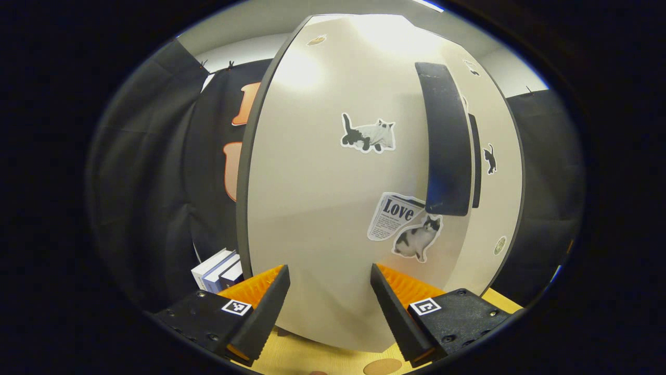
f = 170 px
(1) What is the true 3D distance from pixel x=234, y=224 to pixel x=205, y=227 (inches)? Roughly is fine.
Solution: 8 in.
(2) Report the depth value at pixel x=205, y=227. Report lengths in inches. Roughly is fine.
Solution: 26 in.
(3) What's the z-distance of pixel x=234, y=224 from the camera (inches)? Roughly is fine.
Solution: 27 in.
